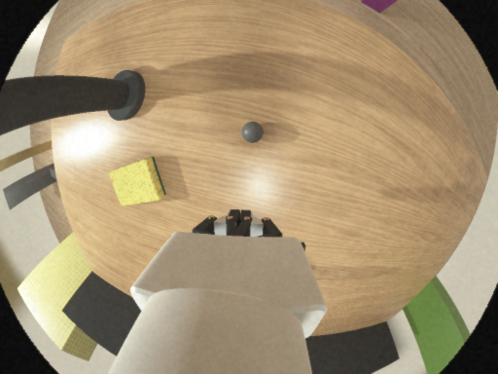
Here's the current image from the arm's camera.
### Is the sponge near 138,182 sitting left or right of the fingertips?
left

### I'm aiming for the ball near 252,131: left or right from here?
right

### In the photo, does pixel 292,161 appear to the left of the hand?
No.

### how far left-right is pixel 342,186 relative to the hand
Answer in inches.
right 6.2

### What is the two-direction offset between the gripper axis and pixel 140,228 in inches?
left 9.5 / down 4.1

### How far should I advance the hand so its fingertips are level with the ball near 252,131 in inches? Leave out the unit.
2.6

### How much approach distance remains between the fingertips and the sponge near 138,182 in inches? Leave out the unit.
3.5

